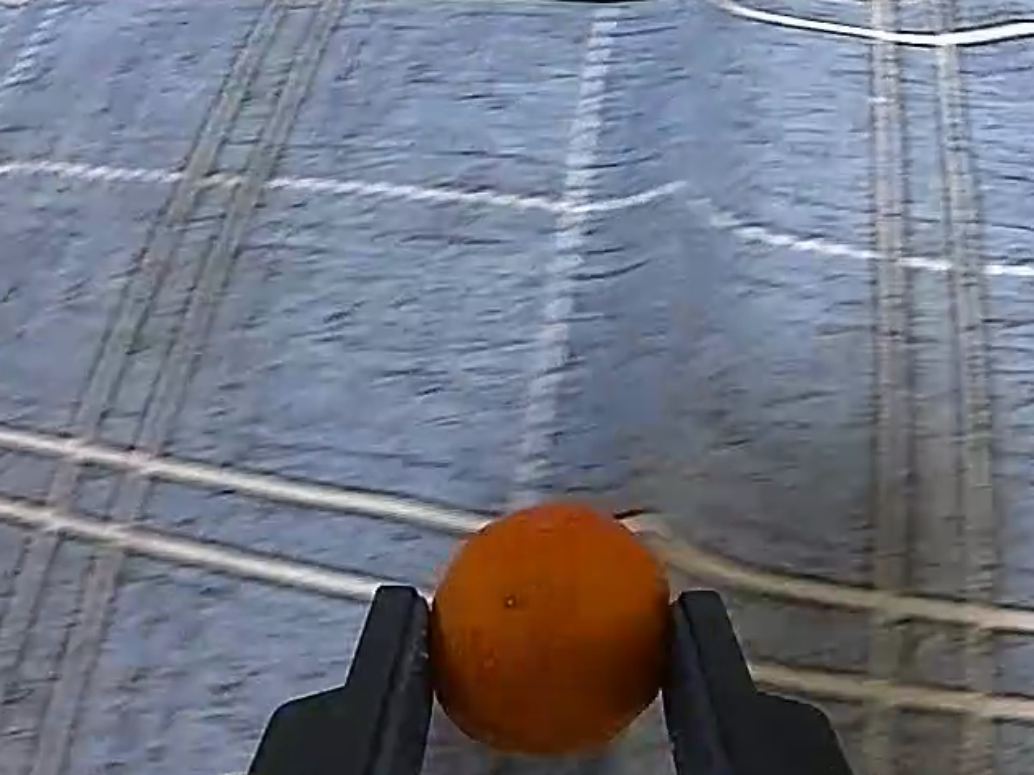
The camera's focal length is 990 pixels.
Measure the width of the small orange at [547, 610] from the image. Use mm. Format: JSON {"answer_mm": 27}
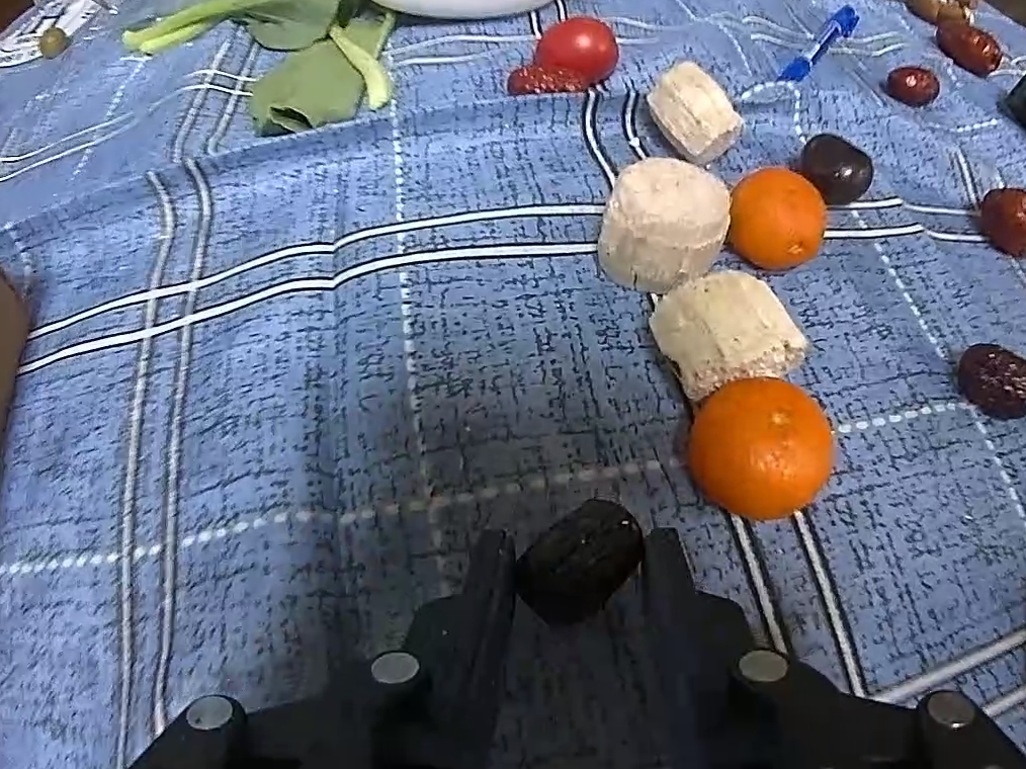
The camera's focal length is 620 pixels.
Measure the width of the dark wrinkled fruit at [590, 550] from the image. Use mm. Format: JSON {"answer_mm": 17}
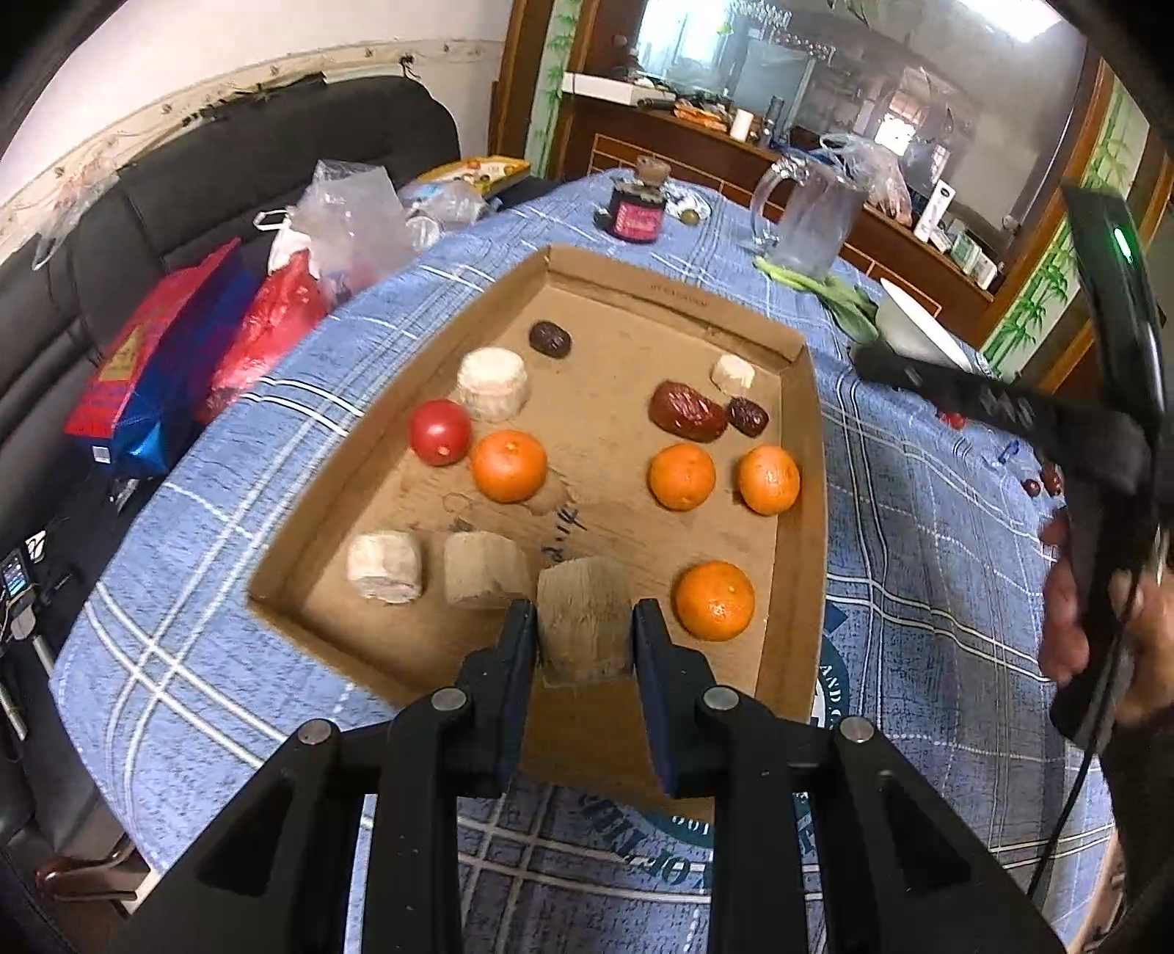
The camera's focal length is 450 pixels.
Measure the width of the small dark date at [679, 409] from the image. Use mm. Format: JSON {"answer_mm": 27}
